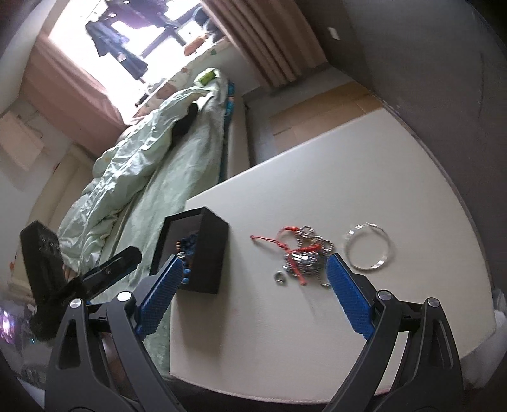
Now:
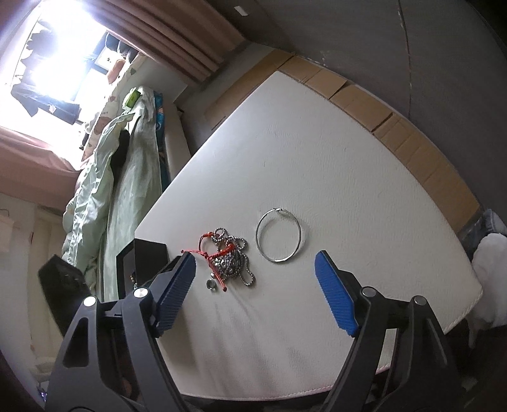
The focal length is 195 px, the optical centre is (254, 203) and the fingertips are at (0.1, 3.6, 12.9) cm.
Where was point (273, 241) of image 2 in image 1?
[360, 251]
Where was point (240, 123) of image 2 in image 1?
[340, 141]
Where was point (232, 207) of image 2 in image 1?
[326, 211]
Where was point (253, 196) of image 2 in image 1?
[350, 207]
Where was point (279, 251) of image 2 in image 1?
[364, 261]
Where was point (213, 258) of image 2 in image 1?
[293, 252]
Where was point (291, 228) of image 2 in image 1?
[380, 243]
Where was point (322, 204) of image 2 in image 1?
[409, 232]
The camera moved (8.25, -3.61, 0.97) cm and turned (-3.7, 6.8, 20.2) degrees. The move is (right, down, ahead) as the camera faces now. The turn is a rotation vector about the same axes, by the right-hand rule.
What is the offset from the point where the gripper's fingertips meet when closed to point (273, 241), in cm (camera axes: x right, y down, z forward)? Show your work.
Same point in image 1: (360, 251)
Lens distortion: too large to triangulate
Estimated depth ≈ 18.6 cm
Right of the camera = (x − centre x) × depth / focal length = (273 − 254) × 18.6 / 195 = 1.8 cm
Down from the camera = (y − centre y) × depth / focal length = (241 − 203) × 18.6 / 195 = 3.6 cm
From the fingertips = (right, down, depth) − fingertips = (1.8, 3.6, 18.6) − (0.1, 3.6, 12.9) = (1.7, 0.0, 5.7) cm
Between the fingers? no
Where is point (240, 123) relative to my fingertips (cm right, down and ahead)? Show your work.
Same point in image 1: (340, 141)
Lens distortion: too large to triangulate
Estimated depth ≈ 26.0 cm
Right of the camera ≈ -1.9 cm
Down from the camera ≈ -11.4 cm
From the fingertips = (right, down, depth) − fingertips = (-1.9, -11.4, 26.0) − (0.1, 3.6, 12.9) = (-2.0, -15.0, 13.1) cm
Between the fingers? no
